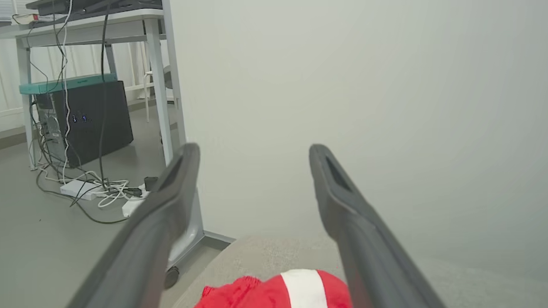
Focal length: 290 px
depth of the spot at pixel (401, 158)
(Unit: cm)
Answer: Close to 62.5 centimeters.
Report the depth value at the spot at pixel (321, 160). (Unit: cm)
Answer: Looks like 9.7 centimeters.
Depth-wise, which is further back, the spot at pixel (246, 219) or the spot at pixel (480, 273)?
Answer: The spot at pixel (246, 219) is further.
